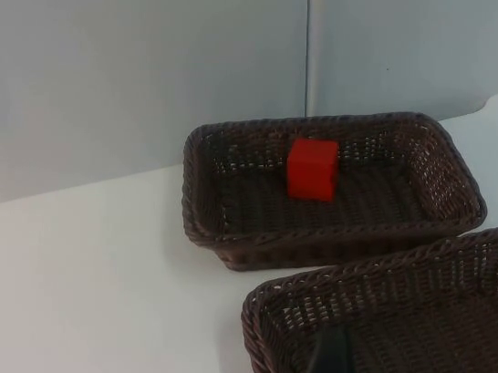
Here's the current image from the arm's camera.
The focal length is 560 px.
Q: Let's figure out how wide the red cube is. Measure in cm. Digits only.
A: 5.3
Q: The red cube — depth (cm)? Digits only.
A: 59.0
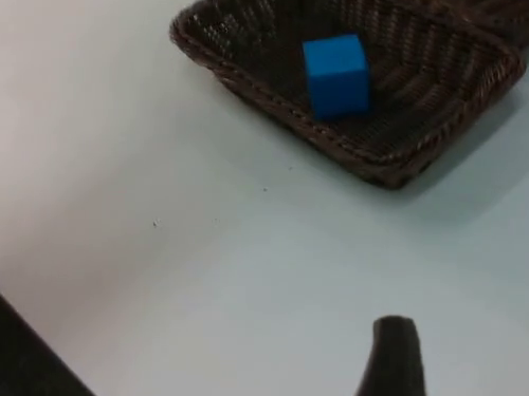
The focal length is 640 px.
Q: Let's figure out how wide the blue cube is. Measure in cm. Digits only.
A: 5.3
Q: The blue cube — depth (cm)? Digits only.
A: 54.2
